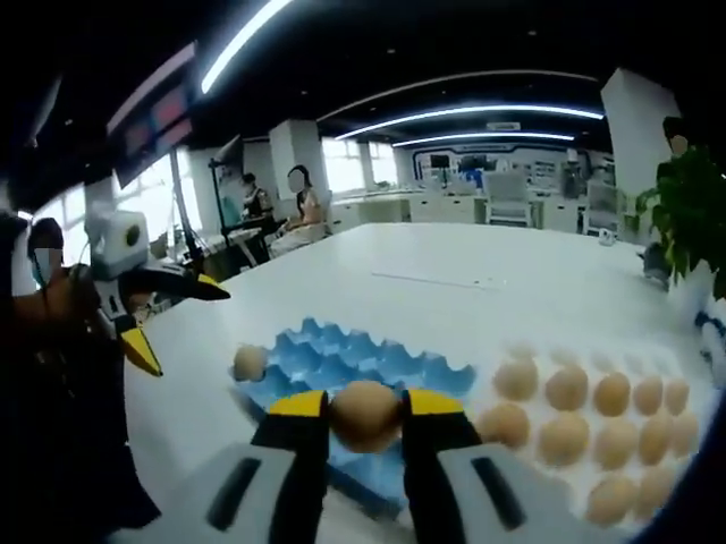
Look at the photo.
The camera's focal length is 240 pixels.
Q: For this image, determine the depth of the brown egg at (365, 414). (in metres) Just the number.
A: 0.10
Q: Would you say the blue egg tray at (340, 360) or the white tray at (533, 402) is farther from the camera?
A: blue egg tray
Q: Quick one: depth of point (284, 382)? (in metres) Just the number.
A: 0.22
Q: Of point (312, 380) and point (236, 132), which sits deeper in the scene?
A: point (236, 132)
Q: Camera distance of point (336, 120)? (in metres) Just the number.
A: 4.33
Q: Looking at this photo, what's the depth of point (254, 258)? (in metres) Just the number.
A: 2.20
